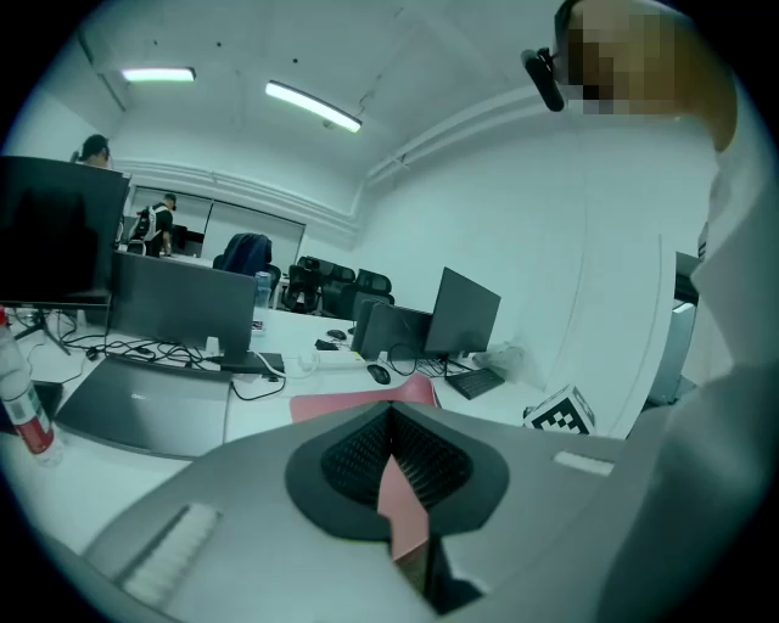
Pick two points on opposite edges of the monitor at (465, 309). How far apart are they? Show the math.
Actual span ≈ 35.8 cm
Edge pixels: (454, 353), (473, 281)
Span in the image = √((473 - 454)² + (353 - 281)²) = 74 px
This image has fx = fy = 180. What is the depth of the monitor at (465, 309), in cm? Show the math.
Distance = focal length · actual span / span in the image = 180 · 35.8 / 74 = 87.1 cm
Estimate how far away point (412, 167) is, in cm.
249.5
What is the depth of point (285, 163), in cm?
226.5
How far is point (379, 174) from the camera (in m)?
2.653
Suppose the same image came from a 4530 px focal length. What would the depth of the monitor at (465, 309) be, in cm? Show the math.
Distance = focal length · actual span / span in the image = 4530 · 35.8 / 74 = 2191.5 cm
